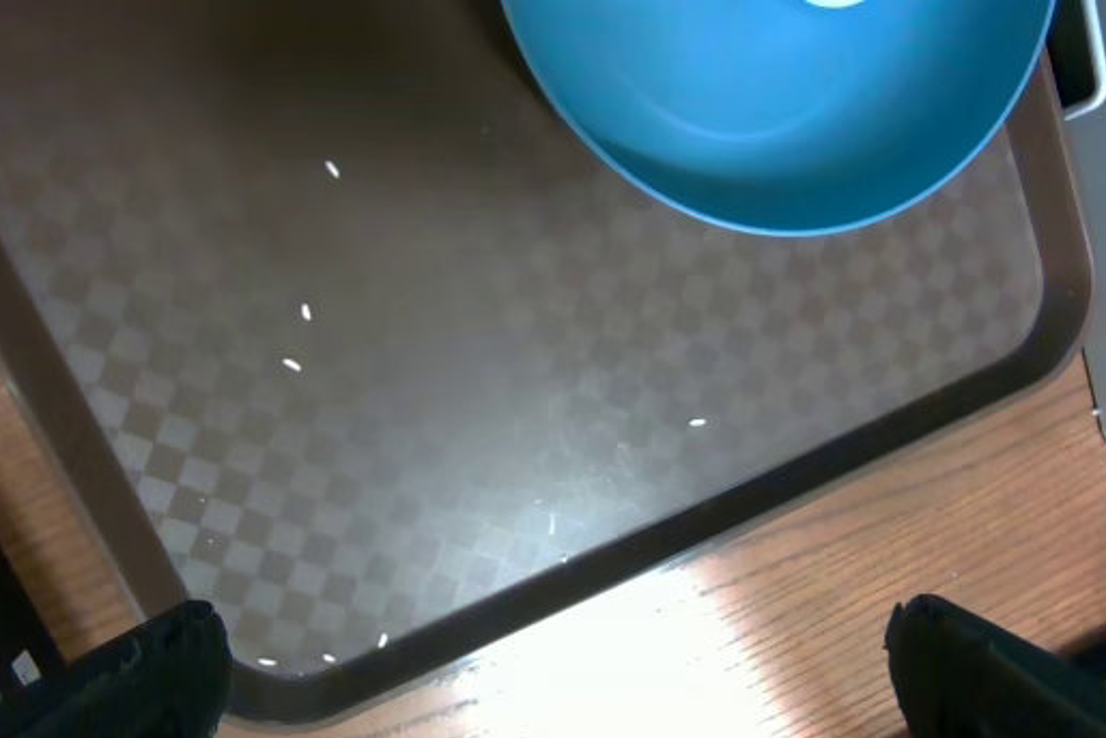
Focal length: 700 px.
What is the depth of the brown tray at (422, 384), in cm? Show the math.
Actual span ≈ 41.7 cm
Edge pixels: (3, 362), (1061, 362)
Apparent span = 1061 − 3 = 1058 px
Distance from the camera = focal length × actual span / apparent span = 700 × 41.7 / 1058 = 27.6 cm
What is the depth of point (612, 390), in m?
0.282
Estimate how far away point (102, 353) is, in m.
0.249
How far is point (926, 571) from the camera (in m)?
0.319
